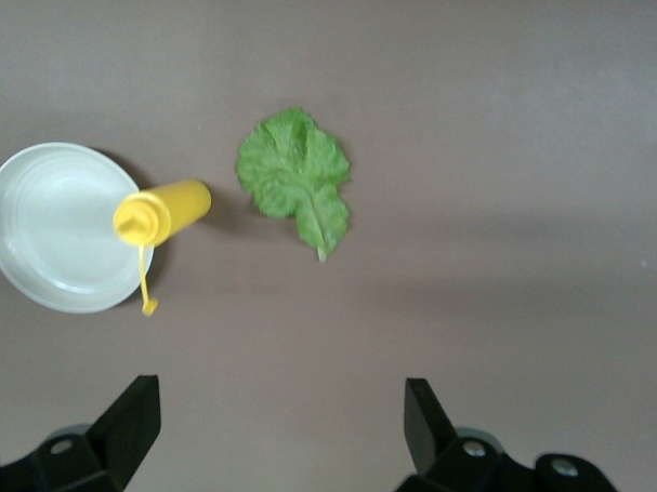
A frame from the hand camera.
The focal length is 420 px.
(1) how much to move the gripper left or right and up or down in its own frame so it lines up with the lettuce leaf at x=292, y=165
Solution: left: 0.9 cm and up: 10.1 cm
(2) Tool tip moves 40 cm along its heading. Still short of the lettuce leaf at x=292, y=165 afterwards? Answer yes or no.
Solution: no
